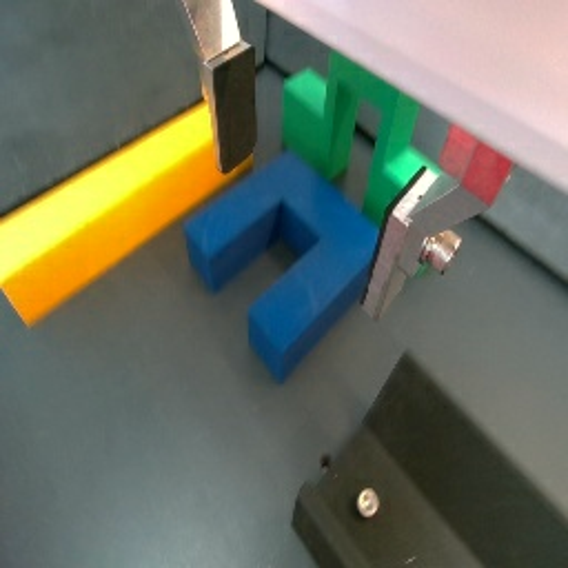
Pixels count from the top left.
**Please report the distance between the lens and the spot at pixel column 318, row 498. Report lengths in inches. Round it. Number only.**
6

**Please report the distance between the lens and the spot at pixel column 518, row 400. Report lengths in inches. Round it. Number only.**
8

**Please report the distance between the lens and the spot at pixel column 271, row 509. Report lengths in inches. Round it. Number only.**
7

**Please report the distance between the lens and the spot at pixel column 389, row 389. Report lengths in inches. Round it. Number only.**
7

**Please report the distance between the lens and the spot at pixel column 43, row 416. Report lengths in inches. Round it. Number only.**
8

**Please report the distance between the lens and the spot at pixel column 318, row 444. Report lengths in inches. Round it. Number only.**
8

